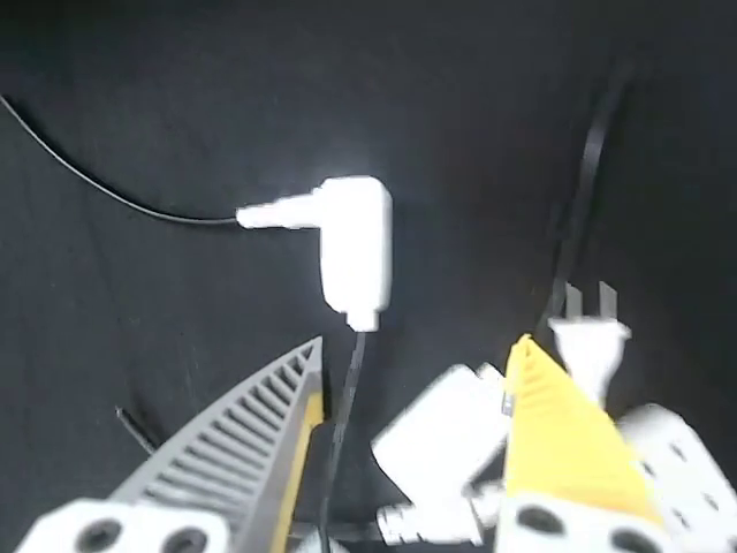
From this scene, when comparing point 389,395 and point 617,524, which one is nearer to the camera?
point 617,524

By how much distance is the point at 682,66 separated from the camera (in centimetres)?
19.6

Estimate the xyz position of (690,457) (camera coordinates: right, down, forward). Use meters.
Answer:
(0.113, 0.064, 0.178)

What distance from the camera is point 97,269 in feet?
0.718

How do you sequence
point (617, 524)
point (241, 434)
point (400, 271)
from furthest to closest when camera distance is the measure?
1. point (400, 271)
2. point (241, 434)
3. point (617, 524)

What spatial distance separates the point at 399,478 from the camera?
0.183 m

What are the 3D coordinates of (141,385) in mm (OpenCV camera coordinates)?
(-89, 48, 217)

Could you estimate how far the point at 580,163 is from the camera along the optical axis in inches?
7.86

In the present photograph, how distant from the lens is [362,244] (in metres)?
0.179

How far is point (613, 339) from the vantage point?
187 mm

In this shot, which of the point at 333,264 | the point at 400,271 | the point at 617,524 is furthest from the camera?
the point at 400,271

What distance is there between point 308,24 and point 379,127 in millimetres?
50

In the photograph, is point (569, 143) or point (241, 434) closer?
point (241, 434)

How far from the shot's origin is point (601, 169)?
0.199 metres

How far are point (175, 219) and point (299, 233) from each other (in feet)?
0.169

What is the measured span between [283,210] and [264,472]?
0.409ft

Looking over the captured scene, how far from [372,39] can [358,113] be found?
0.096 feet

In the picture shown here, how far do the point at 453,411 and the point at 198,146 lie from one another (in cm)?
14.4

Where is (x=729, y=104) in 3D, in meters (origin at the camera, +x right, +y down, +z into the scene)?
(0.139, -0.062, 0.194)

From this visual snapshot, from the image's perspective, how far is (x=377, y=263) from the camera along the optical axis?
7.19 inches

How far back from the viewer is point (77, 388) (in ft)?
0.721

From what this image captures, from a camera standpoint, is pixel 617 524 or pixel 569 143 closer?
pixel 617 524

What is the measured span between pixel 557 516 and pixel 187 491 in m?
0.055
